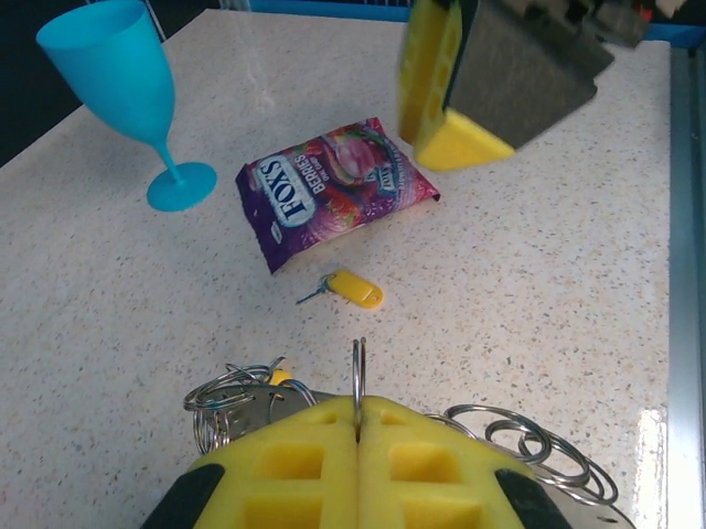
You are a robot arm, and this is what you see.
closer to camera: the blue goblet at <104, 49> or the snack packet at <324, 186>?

The blue goblet

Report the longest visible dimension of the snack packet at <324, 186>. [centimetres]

15.5 cm

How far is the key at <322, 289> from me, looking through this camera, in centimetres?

35.0 cm

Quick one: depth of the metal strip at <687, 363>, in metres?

0.282 m

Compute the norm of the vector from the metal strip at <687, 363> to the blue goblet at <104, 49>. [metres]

0.455 m

